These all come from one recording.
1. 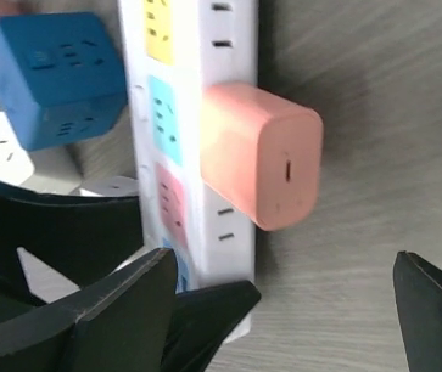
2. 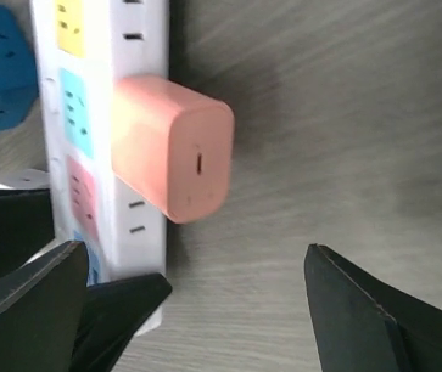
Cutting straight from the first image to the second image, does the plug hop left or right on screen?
left
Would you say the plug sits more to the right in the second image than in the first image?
no
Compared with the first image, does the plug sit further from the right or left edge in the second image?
right
